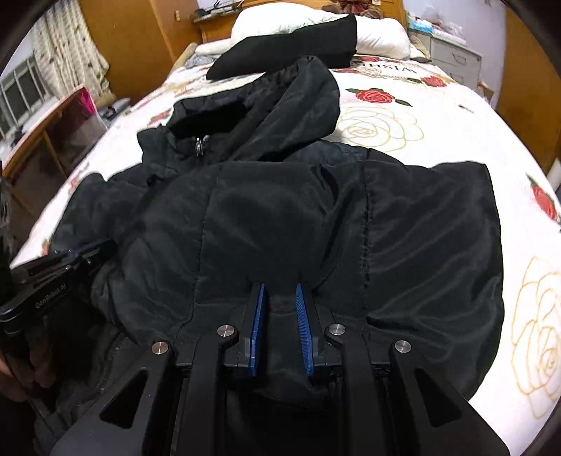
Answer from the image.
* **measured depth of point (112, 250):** 14.2 cm
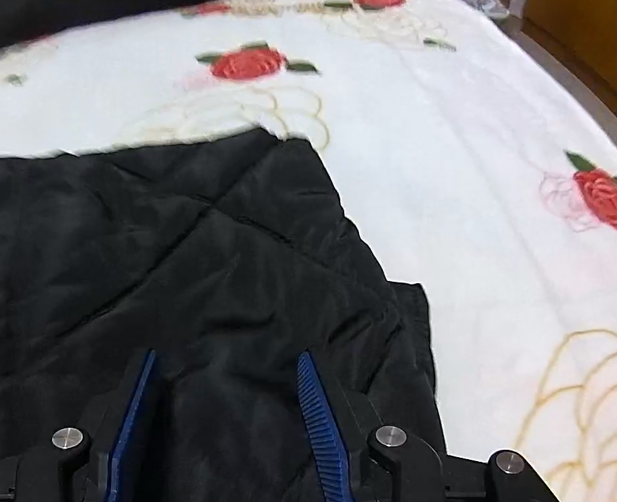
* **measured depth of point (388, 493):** 6.5 cm
